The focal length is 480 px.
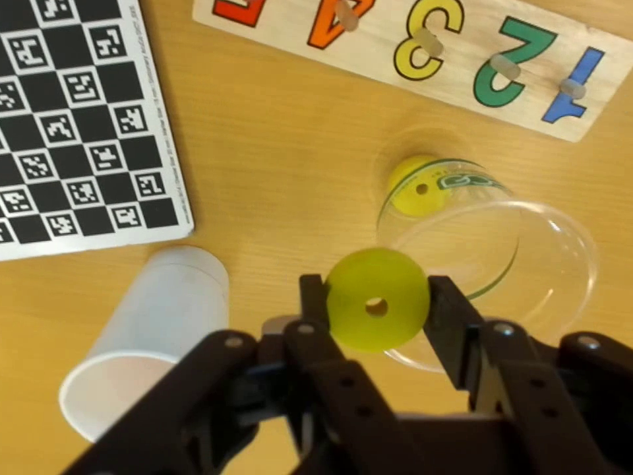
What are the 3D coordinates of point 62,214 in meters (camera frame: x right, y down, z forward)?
(-0.153, -0.014, 0.283)

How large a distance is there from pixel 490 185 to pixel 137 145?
0.18m

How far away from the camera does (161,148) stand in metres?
0.27

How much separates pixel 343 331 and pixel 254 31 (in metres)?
0.15

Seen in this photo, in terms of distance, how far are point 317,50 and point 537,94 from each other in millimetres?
119

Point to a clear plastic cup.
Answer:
(590,278)

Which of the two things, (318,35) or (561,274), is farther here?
(561,274)

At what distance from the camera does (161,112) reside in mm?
257

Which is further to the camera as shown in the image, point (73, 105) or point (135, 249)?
point (135, 249)

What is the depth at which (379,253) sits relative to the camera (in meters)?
0.16

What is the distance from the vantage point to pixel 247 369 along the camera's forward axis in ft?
0.37

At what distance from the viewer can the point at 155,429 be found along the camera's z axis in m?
0.09

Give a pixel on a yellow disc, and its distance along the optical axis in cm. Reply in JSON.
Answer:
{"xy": [375, 273], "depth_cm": 15.9}

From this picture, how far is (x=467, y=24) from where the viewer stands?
0.782 feet

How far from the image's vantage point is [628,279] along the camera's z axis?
0.35m

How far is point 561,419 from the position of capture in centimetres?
8.9

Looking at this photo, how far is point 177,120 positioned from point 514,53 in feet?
0.59

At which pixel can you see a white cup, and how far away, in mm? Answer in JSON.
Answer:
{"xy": [175, 304], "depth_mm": 260}

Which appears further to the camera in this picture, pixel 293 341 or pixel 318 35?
pixel 318 35

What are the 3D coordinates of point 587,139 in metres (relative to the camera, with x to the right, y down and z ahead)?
(0.154, -0.056, 0.286)
